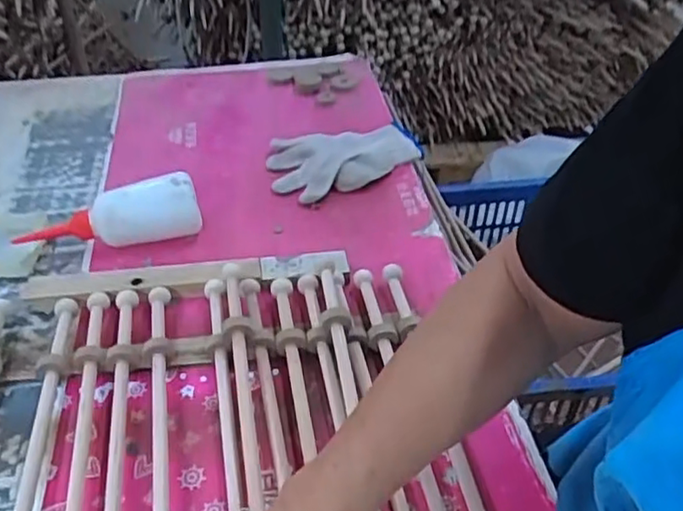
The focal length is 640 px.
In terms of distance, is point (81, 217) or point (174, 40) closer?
point (81, 217)

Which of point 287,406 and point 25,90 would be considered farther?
point 25,90

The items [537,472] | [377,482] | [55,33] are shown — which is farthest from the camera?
[55,33]

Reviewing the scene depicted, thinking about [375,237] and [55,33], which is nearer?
[375,237]

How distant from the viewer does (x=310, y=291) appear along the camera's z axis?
1.901 feet

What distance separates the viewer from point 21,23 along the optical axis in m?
1.292

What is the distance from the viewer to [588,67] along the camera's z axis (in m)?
1.638

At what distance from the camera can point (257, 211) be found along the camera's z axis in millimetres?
689

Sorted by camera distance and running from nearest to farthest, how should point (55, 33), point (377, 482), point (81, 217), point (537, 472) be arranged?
1. point (377, 482)
2. point (537, 472)
3. point (81, 217)
4. point (55, 33)

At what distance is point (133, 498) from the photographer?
442mm

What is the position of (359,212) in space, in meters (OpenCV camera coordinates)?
(0.019, -0.046, 0.679)

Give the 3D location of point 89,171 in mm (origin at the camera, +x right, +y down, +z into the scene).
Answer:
(-290, -97, 738)

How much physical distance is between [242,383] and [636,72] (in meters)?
1.559

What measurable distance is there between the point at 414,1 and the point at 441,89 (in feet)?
0.783

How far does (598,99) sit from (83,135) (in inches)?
54.52

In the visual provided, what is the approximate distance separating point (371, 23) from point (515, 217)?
2.019 ft

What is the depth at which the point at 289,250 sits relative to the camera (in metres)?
0.649

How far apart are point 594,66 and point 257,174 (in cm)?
124.6

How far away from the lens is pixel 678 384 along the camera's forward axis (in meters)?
0.248

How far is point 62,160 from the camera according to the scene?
0.758m

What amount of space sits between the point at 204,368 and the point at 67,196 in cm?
30.9

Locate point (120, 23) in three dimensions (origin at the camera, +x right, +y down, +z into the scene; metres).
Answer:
(-0.648, -0.681, 1.878)

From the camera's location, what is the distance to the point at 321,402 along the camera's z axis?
50.3 centimetres
